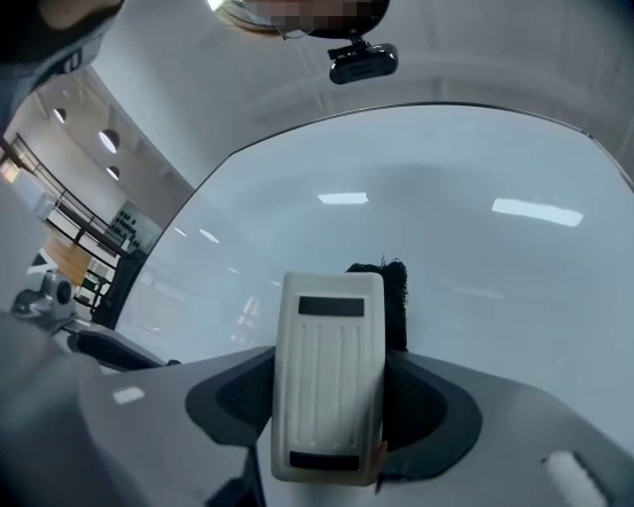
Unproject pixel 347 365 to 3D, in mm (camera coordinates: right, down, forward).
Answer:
(13, 49, 67)

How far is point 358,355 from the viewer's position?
0.226ft

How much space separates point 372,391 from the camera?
63 millimetres

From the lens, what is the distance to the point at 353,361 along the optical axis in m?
0.068

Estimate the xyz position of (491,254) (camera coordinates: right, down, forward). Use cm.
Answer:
(14.2, -0.2, 10.3)

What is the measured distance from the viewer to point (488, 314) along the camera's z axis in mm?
83

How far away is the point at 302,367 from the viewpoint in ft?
0.231

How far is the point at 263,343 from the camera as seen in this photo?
0.502 ft

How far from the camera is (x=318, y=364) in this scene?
0.070 m

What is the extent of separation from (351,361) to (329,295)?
0.033 m

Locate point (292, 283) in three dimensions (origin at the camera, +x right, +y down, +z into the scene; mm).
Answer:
(-12, 15, 86)

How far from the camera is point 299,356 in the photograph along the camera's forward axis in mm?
73

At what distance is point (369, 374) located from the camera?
2.59 inches
